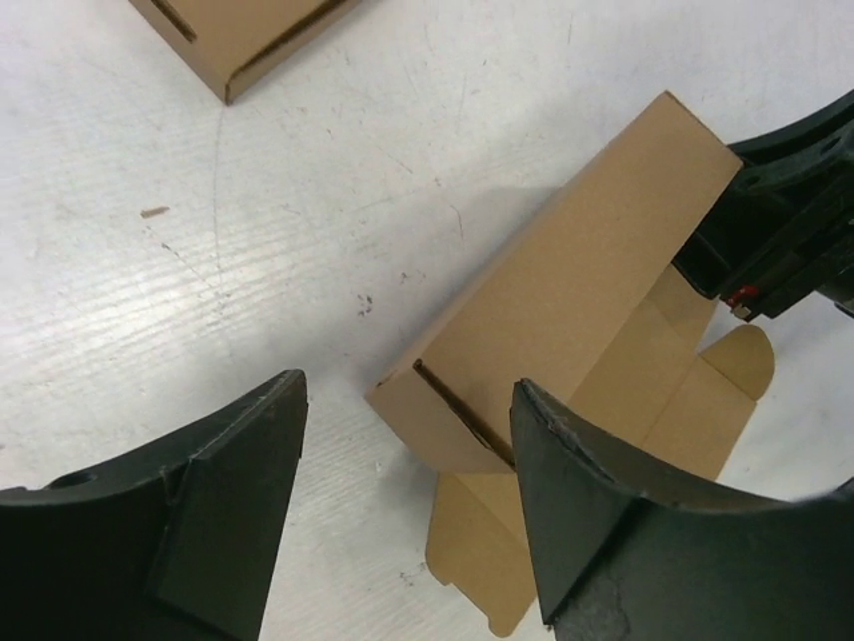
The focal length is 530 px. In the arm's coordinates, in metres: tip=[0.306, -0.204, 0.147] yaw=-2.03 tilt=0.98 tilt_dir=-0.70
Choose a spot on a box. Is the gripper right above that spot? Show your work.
Box: pixel (582, 307)
Spot straight below the gripper: (332, 371)
Offset right in the image ≈ 0.077 m
Offset up in the image ≈ 0.027 m
Image right, in the arm's axes = (cos(yaw), sin(yaw)) = (cos(-2.03), sin(-2.03)) = (-0.443, -0.896)
Image up, in the arm's axes = (-sin(yaw), cos(yaw)) = (0.896, -0.443)
Move = offset right × image right + offset up × image up = 0.077 × (-0.443, -0.896) + 0.027 × (0.896, -0.443) = (-0.010, -0.081) m
New position = tip + move = (0.306, -0.204) + (-0.010, -0.081) = (0.296, -0.285) m
Distance to move = √((-0.010)² + (-0.081)²) = 0.082 m
Lined up (within 0.02 m)? 0.082 ≥ 0.02, so no
